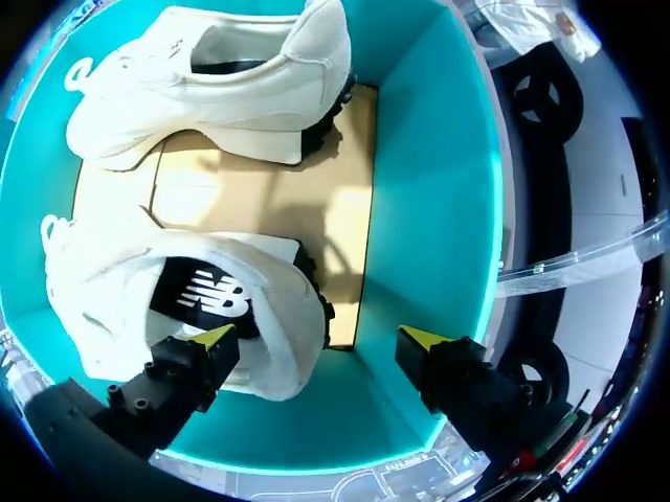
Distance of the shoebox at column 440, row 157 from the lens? 10.7 centimeters.
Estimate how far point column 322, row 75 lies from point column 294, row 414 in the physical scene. 19.3 centimeters.
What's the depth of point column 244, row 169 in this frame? 17.7 centimeters.
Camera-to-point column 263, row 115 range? 11.5 centimeters.
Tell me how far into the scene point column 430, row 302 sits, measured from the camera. 10.7 centimeters.
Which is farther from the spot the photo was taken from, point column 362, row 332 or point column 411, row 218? Point column 362, row 332.
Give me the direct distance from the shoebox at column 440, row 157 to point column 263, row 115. 10.9 centimeters.
